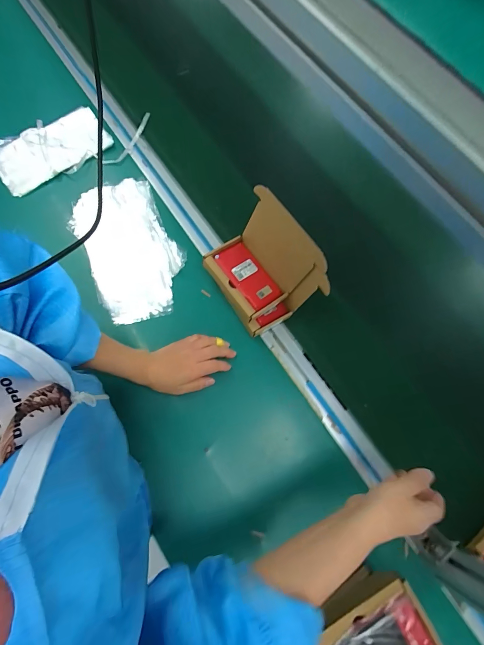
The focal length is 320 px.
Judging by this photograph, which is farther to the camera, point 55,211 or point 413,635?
point 55,211

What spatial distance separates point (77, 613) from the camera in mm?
180

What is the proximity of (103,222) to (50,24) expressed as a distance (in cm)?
60.2

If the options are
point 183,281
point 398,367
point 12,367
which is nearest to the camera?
point 12,367

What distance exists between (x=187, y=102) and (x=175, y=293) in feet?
2.228

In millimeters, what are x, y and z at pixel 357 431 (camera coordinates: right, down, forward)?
(185, 176, 522)

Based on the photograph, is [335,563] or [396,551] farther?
[396,551]

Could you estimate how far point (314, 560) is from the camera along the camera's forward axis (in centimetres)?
30.6

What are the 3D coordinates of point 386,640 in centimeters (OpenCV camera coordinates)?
(15.7, 34.9, 35.5)

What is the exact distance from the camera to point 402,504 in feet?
1.104

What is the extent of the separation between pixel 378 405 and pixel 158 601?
561 mm

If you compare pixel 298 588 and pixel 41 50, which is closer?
pixel 298 588

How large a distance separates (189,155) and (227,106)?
7.25 inches

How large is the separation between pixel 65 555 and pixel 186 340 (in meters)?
0.335

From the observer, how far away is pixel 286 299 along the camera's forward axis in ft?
1.744

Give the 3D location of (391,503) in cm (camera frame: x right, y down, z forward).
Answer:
(15.2, 18.5, 33.2)

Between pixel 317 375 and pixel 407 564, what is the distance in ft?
0.962

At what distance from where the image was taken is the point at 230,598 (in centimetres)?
28.2

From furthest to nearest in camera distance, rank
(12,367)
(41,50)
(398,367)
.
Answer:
(41,50) → (398,367) → (12,367)

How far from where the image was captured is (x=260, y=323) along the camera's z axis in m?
0.529

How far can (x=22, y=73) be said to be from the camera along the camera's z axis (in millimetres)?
856

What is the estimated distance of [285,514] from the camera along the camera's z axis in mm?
506

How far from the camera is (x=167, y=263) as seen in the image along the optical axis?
0.563 m
